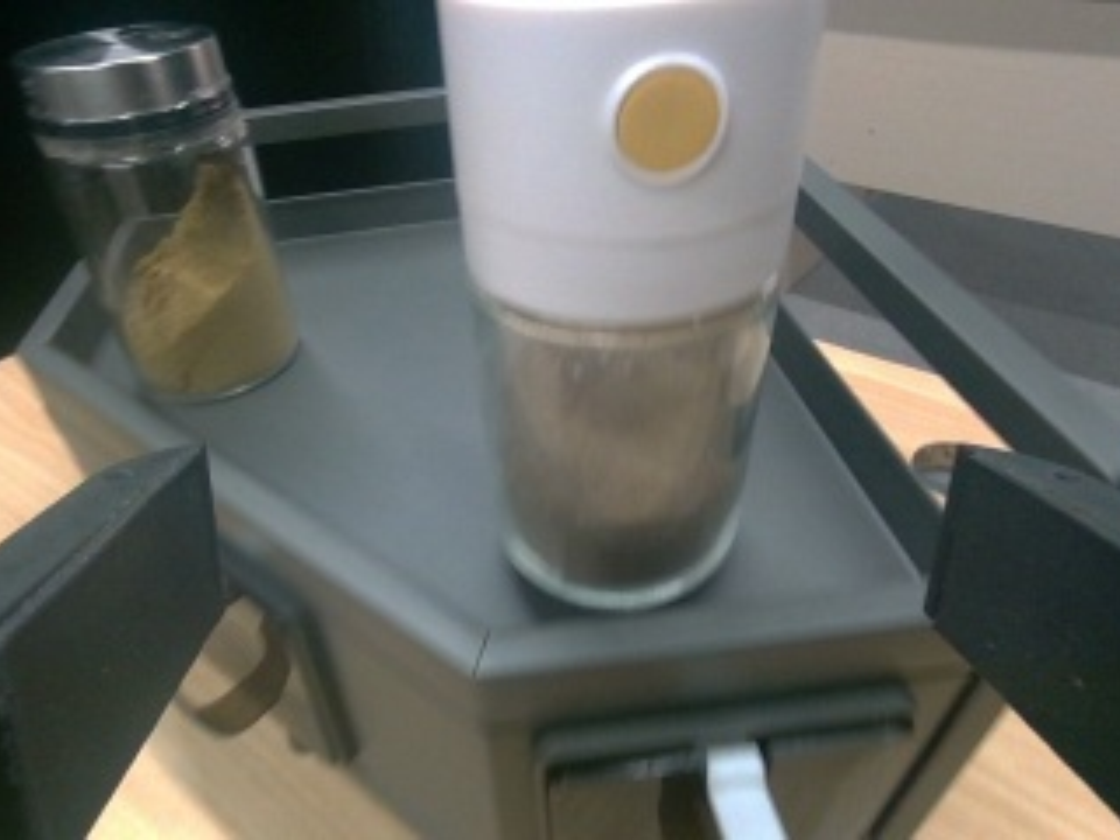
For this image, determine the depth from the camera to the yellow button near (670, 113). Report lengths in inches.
around 4.1 in

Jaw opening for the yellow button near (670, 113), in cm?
around 1.4 cm

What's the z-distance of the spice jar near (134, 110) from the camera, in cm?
around 19.3 cm

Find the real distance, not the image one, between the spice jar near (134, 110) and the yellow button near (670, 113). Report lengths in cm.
around 15.2 cm

